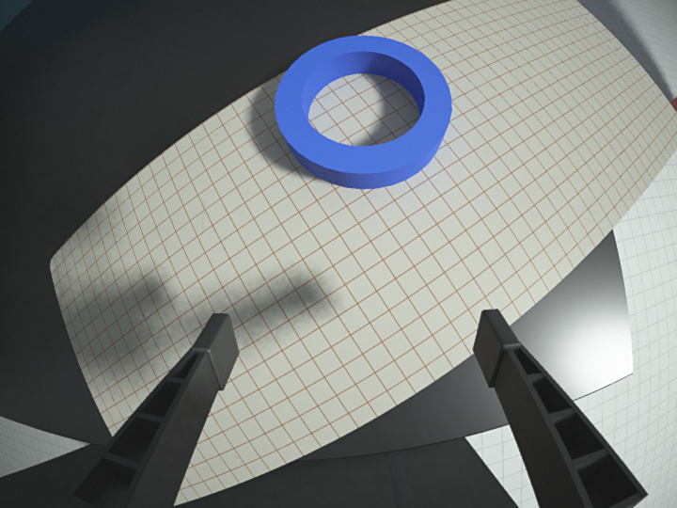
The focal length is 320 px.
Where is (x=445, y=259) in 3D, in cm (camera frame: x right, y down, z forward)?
(6.3, 0.3, 18.4)

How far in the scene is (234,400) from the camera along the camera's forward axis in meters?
0.18

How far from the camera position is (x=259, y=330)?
0.19 m

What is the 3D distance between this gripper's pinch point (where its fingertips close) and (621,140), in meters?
0.27

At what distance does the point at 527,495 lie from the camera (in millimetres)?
647

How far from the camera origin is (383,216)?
0.19 metres

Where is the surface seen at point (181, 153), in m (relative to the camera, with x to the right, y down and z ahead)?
(-0.117, -0.074, 0.213)

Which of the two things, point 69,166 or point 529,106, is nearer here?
point 529,106

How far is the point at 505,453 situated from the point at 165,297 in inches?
35.80

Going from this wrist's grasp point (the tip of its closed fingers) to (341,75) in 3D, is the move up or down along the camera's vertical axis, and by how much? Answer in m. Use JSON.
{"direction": "up", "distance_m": 0.158}

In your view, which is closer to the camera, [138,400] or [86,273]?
[138,400]

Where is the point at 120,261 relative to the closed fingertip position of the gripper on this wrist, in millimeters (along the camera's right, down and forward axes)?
(-169, -25, 88)

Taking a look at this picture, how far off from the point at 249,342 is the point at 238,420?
5.2cm

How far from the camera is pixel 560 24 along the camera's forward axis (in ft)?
0.68

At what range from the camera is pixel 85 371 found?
7.59 inches

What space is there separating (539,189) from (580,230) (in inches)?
1.63

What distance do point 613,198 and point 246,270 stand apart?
26.7 centimetres

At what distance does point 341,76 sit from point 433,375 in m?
0.21

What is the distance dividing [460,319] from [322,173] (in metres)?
0.12

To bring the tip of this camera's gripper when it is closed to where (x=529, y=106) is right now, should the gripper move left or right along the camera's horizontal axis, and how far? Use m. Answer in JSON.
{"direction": "right", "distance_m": 0.137}

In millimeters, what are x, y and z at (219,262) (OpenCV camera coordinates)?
(-75, 6, 196)

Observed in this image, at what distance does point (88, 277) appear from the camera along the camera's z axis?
0.673 ft

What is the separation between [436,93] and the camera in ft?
0.58

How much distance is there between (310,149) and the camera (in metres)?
0.18
